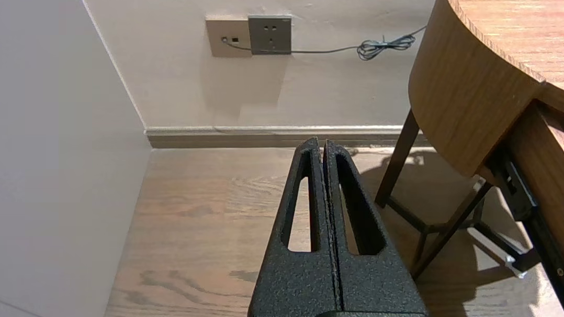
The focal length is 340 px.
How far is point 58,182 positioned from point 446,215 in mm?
773

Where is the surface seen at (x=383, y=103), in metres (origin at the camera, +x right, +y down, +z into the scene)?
(0.242, -0.130, 0.812)

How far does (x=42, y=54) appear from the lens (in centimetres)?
50.0

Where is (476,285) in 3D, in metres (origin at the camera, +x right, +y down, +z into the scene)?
(0.401, 0.262, 0.683)

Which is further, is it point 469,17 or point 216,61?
point 216,61

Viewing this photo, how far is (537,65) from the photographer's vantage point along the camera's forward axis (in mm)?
298

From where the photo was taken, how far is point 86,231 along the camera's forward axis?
59.9 cm

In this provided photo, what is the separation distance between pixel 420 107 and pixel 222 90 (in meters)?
0.477

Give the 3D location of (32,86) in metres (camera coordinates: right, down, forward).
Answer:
(-0.344, -0.099, 0.482)

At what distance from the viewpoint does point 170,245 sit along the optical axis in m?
0.736

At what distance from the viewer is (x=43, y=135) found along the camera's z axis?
1.640ft

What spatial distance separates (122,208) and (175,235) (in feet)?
0.402

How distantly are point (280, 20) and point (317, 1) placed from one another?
2.96 inches

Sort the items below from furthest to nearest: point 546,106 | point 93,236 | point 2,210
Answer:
point 93,236 → point 2,210 → point 546,106

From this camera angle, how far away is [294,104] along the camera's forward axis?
81.1 cm

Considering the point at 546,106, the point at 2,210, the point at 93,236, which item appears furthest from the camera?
the point at 93,236

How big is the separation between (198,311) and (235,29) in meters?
0.541

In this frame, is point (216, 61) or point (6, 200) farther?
point (216, 61)

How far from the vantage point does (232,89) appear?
771 millimetres

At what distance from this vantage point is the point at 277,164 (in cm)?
87.7

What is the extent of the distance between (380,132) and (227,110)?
1.280 ft

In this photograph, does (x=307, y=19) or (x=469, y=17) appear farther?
(x=307, y=19)

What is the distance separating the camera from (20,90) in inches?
18.10
